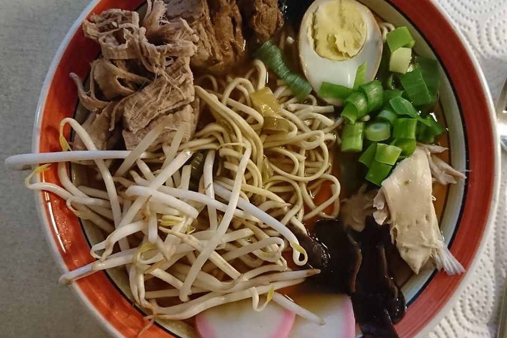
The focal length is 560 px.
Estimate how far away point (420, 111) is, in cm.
29.0
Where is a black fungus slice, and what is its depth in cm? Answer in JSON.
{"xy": [337, 256], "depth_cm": 28.0}
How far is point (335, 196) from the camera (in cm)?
28.7
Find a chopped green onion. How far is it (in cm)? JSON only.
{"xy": [283, 69], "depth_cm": 29.8}
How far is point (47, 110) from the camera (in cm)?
26.0
